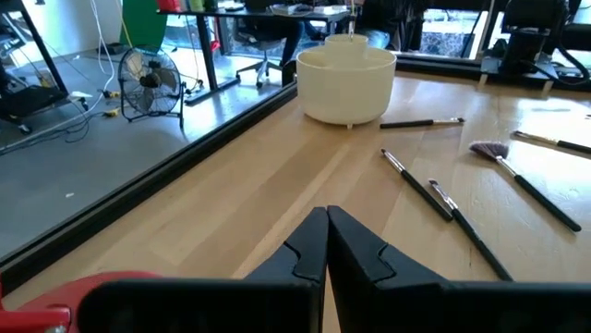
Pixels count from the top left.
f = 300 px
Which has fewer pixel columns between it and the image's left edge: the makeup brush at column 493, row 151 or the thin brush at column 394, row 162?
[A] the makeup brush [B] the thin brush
B
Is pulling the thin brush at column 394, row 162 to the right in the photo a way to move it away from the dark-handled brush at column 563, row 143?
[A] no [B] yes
A
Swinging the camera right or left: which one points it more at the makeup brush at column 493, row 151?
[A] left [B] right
B
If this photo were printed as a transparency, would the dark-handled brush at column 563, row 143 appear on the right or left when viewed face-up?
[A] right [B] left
A
